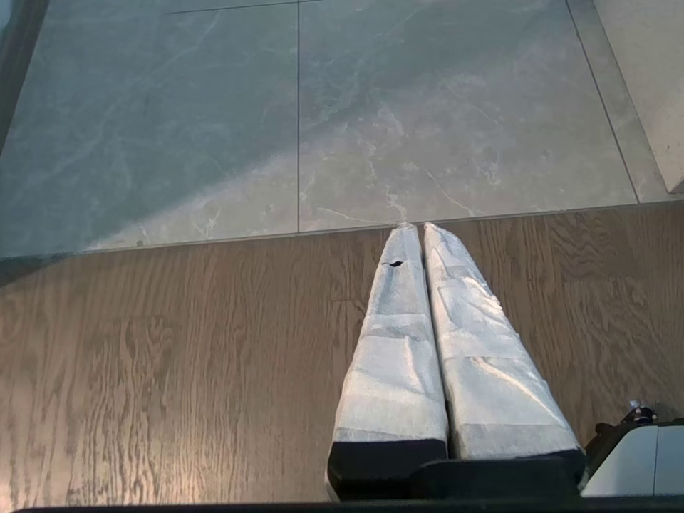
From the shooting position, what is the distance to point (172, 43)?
1087 mm

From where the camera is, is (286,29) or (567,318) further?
(286,29)

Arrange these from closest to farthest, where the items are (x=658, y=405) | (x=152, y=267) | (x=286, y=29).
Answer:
(x=658, y=405) < (x=152, y=267) < (x=286, y=29)

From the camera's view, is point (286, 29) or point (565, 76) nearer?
point (565, 76)

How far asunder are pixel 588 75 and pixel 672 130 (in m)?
0.24

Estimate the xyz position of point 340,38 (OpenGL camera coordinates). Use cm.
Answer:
(-0.1, 49.1, -104.6)

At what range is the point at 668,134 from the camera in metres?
0.78

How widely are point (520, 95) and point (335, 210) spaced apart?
18.05 inches

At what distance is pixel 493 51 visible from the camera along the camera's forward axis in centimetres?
98.5

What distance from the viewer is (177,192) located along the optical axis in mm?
903

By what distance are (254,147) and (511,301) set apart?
1.866 feet

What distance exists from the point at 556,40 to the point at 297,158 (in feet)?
2.07

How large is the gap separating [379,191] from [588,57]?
55.9cm

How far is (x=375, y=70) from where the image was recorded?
0.99m

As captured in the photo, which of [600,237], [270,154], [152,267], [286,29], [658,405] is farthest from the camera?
[286,29]

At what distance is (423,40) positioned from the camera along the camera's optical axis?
1018 millimetres

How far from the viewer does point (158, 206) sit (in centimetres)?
89.4

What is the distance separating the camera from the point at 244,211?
34.32 inches

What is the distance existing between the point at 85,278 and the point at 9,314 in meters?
0.13

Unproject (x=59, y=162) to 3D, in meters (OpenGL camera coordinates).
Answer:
(-0.558, 0.187, -0.961)

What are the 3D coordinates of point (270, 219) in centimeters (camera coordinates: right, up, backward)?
(-12.9, 6.7, -85.9)

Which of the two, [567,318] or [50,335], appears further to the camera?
[50,335]

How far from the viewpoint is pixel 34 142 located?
0.99 metres
